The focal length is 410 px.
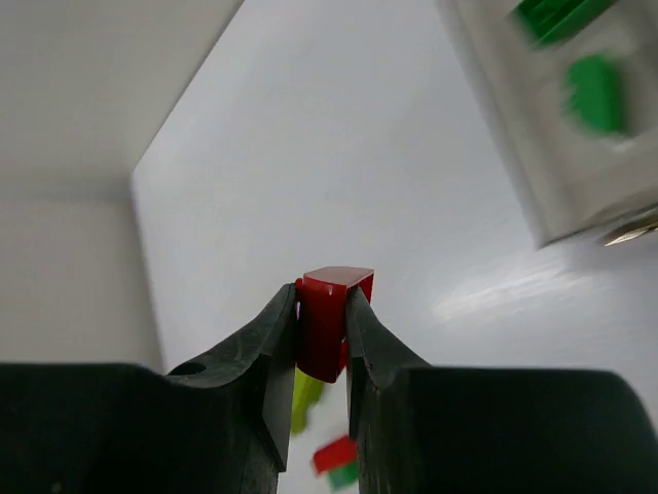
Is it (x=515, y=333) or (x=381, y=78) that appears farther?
(x=381, y=78)

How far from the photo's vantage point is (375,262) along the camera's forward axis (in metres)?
0.38

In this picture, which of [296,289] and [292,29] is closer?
[296,289]

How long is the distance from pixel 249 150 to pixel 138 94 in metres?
0.25

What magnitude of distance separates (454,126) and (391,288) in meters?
0.15

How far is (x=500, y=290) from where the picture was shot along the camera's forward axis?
0.30m

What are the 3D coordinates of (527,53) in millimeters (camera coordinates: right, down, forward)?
(133, -134, 280)

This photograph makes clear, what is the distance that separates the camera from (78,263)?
32.09 inches

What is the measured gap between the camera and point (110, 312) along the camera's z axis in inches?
32.19

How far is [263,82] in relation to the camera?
497mm

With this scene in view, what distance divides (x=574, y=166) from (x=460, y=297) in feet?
0.41

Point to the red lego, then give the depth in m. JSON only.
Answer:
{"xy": [331, 314], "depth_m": 0.111}

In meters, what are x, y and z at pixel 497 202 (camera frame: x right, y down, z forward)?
(0.119, -0.031, 0.300)

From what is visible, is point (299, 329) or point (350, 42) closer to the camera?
point (299, 329)

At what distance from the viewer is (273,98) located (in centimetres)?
48.3

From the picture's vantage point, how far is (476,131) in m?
0.31

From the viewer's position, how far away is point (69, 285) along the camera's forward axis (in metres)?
0.79

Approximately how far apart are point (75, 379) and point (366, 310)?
0.277 feet
